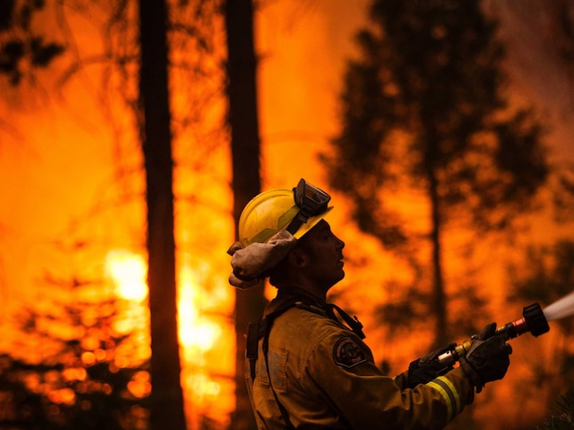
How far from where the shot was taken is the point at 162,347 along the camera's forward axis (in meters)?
9.49

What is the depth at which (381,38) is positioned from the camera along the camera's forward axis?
20681 millimetres

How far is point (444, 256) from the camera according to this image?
2046 cm

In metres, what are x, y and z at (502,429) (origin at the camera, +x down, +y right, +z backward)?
(3.86, 3.87, -16.40)

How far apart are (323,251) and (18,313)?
7216 millimetres

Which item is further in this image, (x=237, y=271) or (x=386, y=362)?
(x=386, y=362)

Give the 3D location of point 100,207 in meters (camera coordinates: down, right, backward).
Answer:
(-0.08, -1.97, -9.62)

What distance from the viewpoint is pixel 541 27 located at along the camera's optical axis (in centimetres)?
1975

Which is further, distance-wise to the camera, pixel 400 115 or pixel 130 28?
pixel 400 115

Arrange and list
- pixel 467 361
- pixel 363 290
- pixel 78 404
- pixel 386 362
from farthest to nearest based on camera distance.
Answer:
pixel 363 290 > pixel 78 404 > pixel 386 362 > pixel 467 361

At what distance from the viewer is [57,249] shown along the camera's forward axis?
11.0 meters

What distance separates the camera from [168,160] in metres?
9.40

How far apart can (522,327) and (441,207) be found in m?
17.1

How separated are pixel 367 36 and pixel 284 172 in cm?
543

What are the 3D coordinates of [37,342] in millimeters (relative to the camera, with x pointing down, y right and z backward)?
(1420, -2770, -10095)

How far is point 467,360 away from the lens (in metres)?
3.42

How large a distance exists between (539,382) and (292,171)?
19.9ft

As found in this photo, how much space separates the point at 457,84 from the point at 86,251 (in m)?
11.7

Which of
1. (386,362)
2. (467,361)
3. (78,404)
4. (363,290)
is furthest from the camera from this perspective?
(363,290)

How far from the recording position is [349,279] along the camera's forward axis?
19.0 meters

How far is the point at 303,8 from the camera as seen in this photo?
995 centimetres

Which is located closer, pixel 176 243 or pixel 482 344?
pixel 482 344

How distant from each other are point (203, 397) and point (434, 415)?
361 inches
